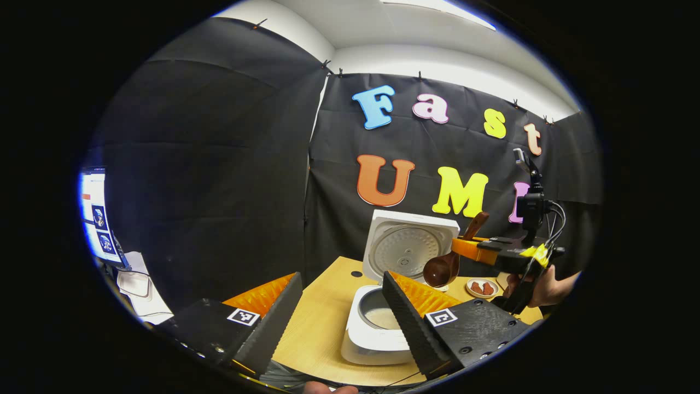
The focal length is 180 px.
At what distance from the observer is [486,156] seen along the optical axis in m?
0.778

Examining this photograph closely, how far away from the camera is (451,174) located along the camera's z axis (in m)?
0.855

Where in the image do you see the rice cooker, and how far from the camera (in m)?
(377,328), 0.272 m

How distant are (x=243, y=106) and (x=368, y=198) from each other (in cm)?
81.9

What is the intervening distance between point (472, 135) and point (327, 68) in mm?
1088

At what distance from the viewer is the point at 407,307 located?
0.280ft

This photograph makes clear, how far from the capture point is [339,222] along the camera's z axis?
38.84 inches

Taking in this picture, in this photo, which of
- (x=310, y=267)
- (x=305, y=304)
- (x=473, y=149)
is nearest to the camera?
(x=305, y=304)

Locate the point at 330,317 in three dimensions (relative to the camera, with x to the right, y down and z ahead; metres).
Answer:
(-0.058, 0.410, 0.423)

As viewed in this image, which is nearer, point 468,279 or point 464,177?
point 468,279

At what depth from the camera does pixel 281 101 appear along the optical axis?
700 mm

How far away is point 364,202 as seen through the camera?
0.958 m

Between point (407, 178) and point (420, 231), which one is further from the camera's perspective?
point (407, 178)

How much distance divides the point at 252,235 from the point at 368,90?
1.154 metres

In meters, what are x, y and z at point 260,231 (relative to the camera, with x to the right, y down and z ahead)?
(-0.433, 0.175, 0.756)

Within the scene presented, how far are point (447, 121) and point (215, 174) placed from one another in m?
1.211

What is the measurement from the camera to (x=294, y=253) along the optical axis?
0.980 meters

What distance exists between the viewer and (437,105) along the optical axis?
0.819 meters
